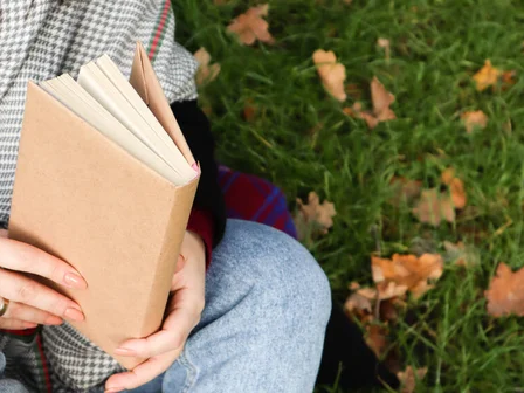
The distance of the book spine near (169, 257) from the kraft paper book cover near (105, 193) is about 3 inches.
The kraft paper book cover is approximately 6 inches in width.
